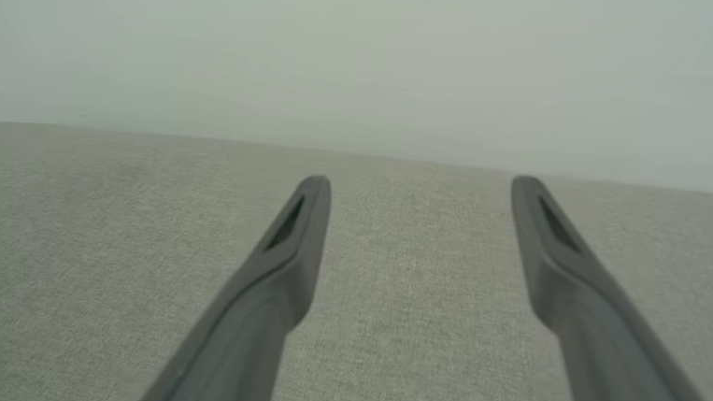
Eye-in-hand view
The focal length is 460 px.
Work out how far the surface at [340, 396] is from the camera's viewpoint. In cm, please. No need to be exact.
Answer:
~26 centimeters
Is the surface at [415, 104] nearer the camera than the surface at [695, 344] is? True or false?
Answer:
False
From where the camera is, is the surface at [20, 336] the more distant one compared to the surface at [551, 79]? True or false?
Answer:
False
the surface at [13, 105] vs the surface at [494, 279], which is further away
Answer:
The surface at [13, 105]
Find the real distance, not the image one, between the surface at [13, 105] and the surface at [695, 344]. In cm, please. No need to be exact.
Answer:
~100 centimeters
